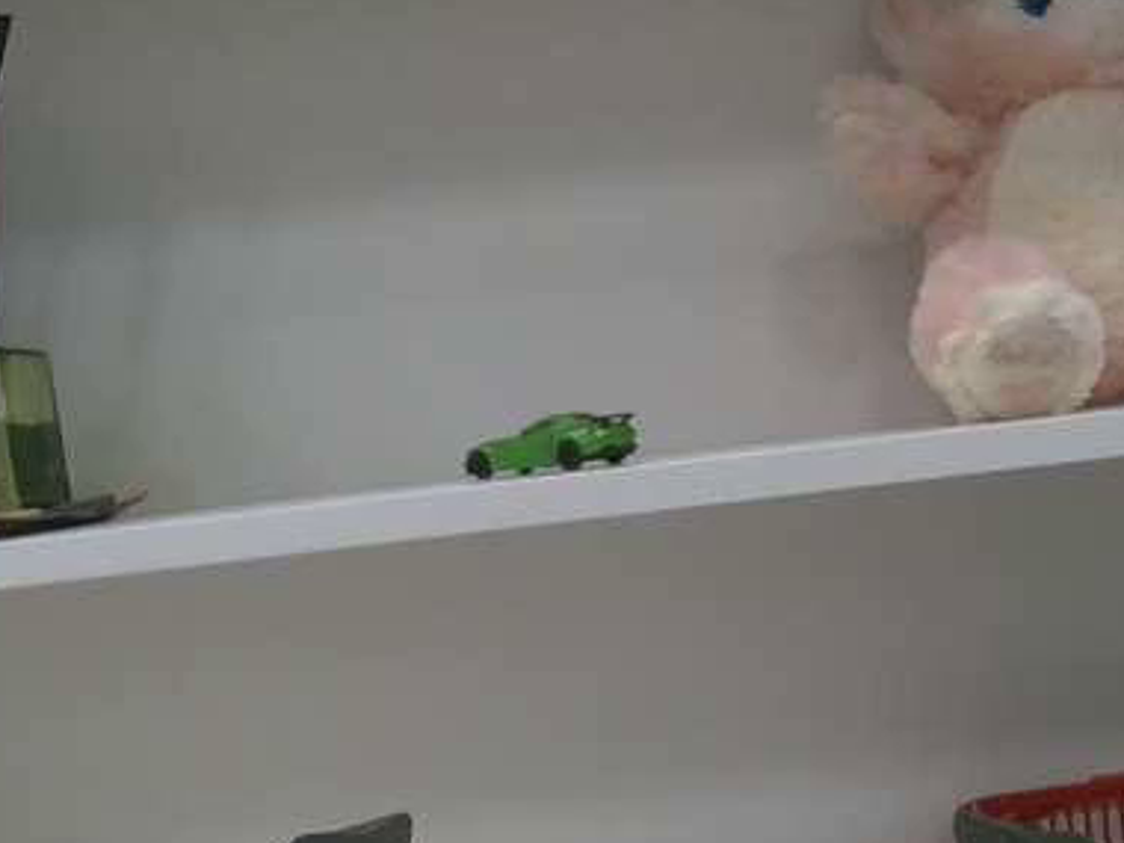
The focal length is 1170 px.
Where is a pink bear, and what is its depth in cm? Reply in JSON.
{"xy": [1057, 125], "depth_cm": 56.4}
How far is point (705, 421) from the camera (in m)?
0.686
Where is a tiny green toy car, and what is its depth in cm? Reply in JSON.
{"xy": [557, 442], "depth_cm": 50.4}
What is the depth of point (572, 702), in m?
0.701
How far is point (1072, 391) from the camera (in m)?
0.484
